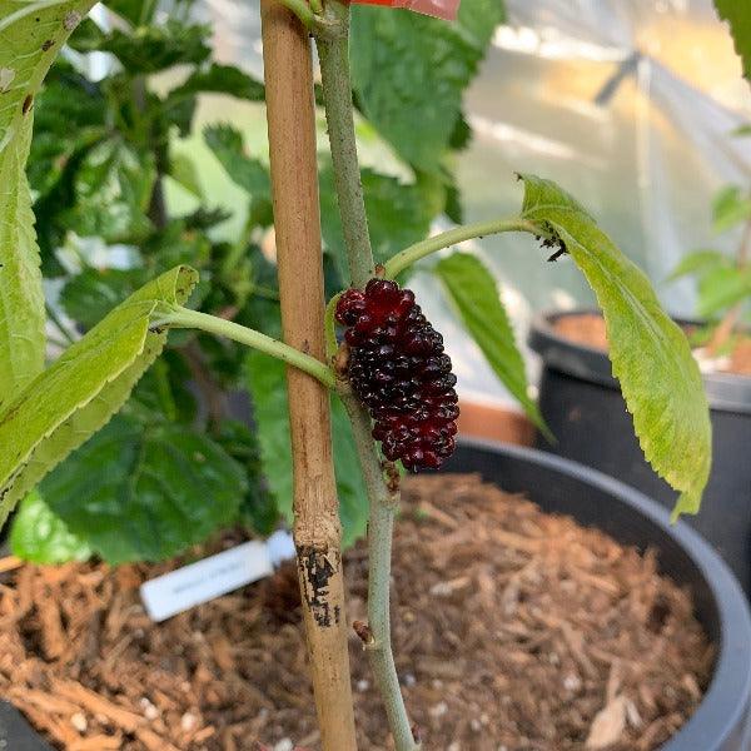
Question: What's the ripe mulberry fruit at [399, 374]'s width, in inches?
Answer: 0.6 in

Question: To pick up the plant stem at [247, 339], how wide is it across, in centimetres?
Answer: 0.3 cm

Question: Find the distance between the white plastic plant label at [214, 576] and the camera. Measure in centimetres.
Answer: 38.1 cm

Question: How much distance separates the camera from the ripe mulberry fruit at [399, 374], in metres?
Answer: 0.214 m

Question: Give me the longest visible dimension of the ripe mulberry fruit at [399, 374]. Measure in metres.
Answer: 0.033 m

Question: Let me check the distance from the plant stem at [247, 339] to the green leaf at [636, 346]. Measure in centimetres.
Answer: 6.5 cm

